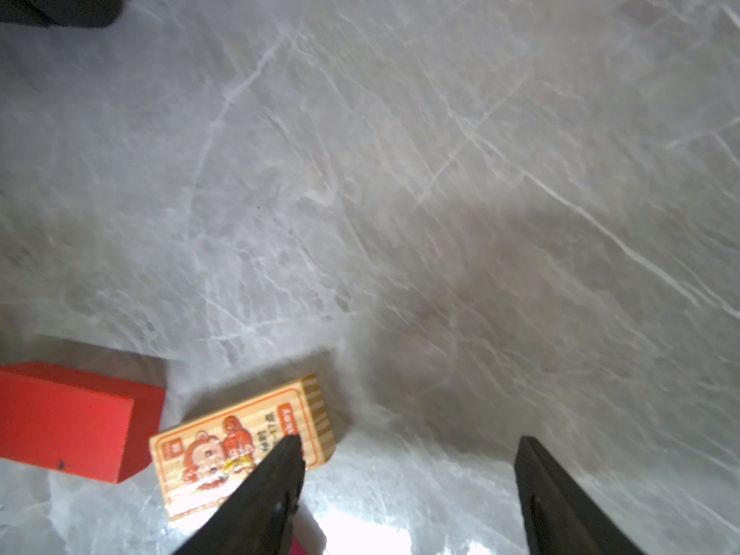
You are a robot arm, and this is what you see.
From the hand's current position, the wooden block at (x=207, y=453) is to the left.
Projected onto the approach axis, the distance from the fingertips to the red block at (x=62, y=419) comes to 0.7 inches.
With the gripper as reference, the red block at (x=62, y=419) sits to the left.
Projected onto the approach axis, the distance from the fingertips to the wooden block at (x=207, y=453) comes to 0.4 inches.
